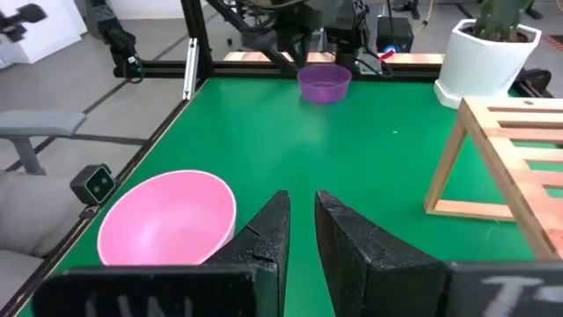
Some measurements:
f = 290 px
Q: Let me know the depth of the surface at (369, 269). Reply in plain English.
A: Measured from the camera, the surface at (369, 269) is 6.2 cm away.
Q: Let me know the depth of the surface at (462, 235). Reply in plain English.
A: Measured from the camera, the surface at (462, 235) is 35.6 cm away.
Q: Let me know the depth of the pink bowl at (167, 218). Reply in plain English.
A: Measured from the camera, the pink bowl at (167, 218) is 38.1 cm away.
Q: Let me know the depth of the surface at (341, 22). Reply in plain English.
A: Measured from the camera, the surface at (341, 22) is 63.4 cm away.
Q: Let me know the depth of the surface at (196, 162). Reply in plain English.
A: Measured from the camera, the surface at (196, 162) is 50.6 cm away.
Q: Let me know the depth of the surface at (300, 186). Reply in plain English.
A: Measured from the camera, the surface at (300, 186) is 44.4 cm away.
